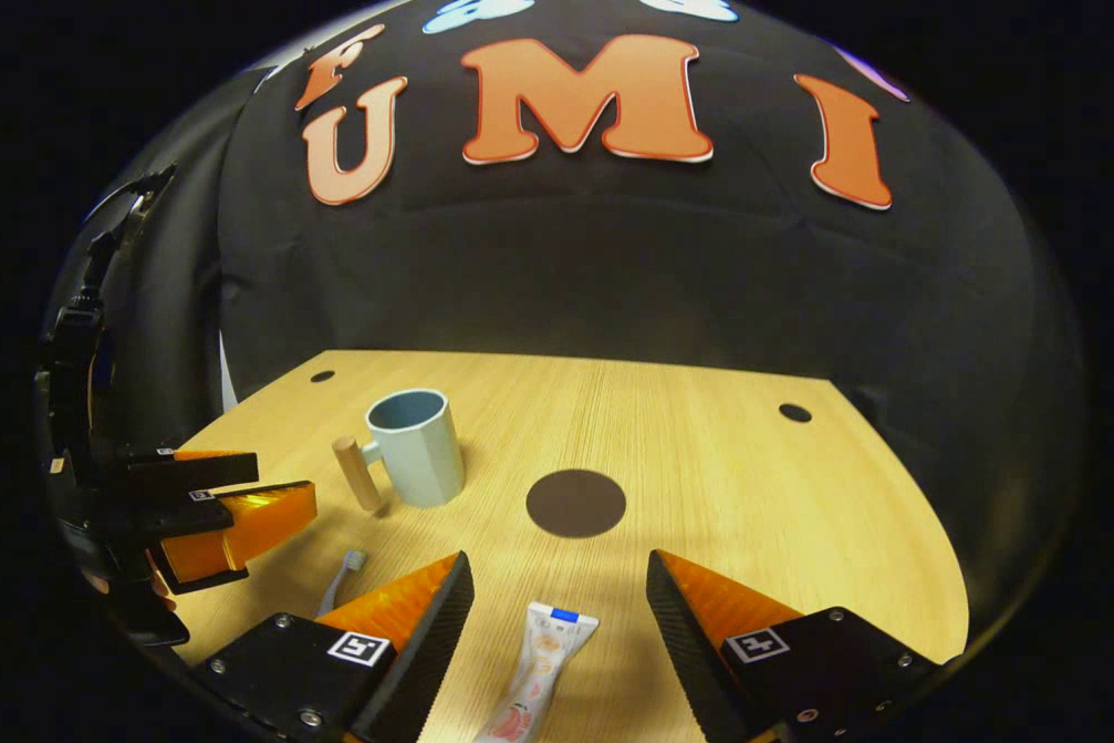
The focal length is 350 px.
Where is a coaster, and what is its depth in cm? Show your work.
Pixel: (576, 503)
Edge pixels: (526, 504), (625, 504)
Size in pixels = 625 − 526 = 99 px
True size ≈ 10.1 cm
Distance = focal length × true size ÷ size in pixels = 350 × 10.1 ÷ 99 = 35.7 cm
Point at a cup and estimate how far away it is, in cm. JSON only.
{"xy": [416, 447], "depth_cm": 29.6}
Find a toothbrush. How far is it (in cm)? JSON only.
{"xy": [352, 560], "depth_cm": 26.3}
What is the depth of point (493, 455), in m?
0.418
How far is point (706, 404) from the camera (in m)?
0.510
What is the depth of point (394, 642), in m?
0.071
